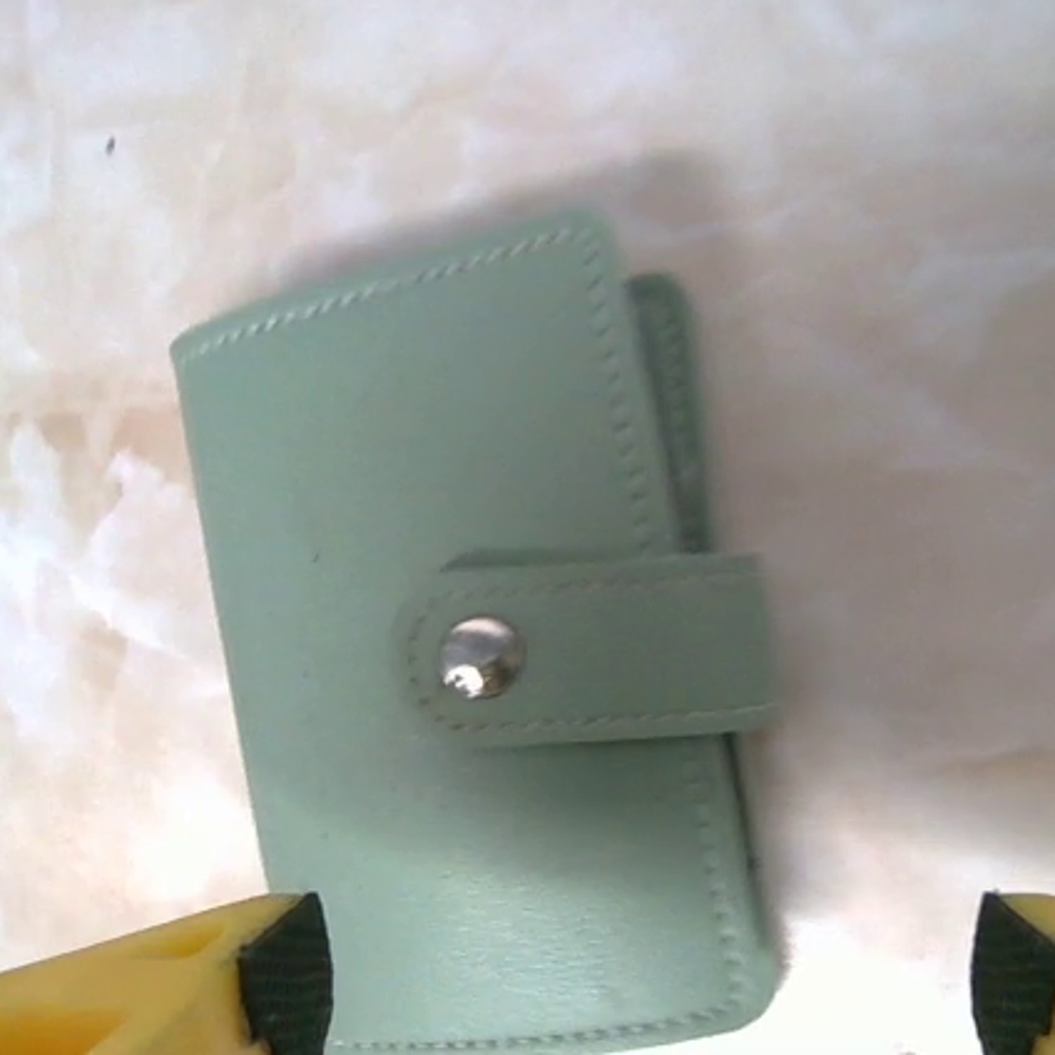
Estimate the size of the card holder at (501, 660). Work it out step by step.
Physical size ≈ 10.8 cm
Edge pixels: (427, 253), (571, 1054)
Size in the image = sqrt((571 - 427)^2 + (1054 - 253)^2) = 814 px
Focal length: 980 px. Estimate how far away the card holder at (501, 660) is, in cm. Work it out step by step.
Distance = focal length * physical size / size in the image = 980 * 10.8 / 814 = 13.0 cm
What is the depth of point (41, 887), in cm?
17.3
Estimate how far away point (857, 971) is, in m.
0.135
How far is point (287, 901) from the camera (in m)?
0.086
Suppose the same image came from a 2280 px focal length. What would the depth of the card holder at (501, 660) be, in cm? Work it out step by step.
Distance = focal length * physical size / size in the image = 2280 * 10.8 / 814 = 30.3 cm
